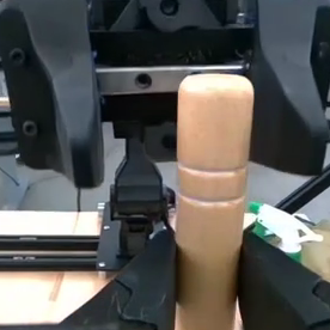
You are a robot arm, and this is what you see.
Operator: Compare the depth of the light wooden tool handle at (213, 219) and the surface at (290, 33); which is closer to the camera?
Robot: the light wooden tool handle at (213, 219)
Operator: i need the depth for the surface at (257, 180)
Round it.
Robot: 309 cm
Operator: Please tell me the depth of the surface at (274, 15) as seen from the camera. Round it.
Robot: 13 cm
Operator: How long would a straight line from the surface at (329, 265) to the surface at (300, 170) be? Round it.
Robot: 48 cm
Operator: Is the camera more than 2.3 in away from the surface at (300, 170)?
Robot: yes
